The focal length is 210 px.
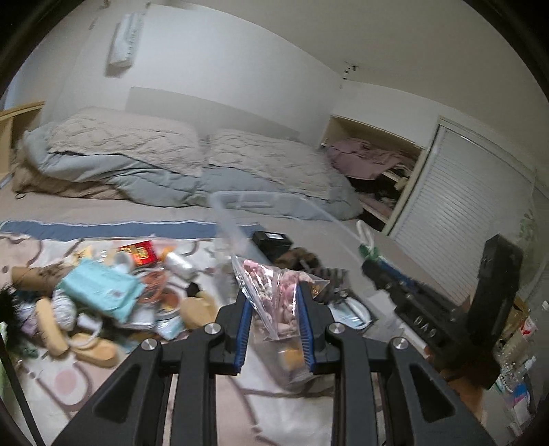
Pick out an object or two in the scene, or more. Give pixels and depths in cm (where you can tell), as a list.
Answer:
- black box (273,240): 50.3 cm
- red box (142,252): 39.9 cm
- teal packet (103,286): 24.5 cm
- patterned mat (62,381)
- green clothespin (367,252): 21.2 cm
- clear zip bag (275,292)

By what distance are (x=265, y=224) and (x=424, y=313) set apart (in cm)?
67.4

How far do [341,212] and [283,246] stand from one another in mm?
741

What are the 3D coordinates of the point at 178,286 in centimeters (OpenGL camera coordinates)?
(-19.8, -10.8, -40.6)

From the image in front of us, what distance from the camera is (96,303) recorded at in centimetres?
21.5

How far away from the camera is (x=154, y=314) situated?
0.294 m

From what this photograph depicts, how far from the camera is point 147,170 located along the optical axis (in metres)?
0.629

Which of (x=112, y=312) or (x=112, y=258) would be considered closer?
(x=112, y=312)

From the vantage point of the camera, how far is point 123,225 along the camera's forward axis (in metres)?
0.483

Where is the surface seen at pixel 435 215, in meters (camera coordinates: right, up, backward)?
(0.916, 0.113, -0.925)

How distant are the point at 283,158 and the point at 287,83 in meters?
0.624

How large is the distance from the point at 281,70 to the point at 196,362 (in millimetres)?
1490

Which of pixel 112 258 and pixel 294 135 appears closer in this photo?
pixel 112 258

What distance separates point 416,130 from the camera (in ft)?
3.053

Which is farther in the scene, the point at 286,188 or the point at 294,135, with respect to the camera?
the point at 294,135

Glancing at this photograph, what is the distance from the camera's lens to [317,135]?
4.955ft

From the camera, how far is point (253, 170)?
91.7 centimetres

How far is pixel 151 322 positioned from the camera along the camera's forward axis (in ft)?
0.901
